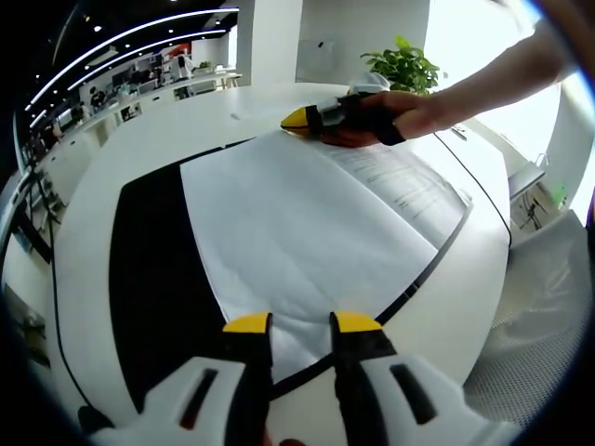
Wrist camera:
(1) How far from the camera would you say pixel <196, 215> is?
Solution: 7.0 in.
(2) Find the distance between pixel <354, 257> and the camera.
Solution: 6.1 in.
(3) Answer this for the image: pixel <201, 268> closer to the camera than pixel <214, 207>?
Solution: Yes.
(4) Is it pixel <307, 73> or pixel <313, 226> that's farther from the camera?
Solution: Pixel <307, 73>.
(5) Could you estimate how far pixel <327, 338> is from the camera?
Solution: 4.4 in.
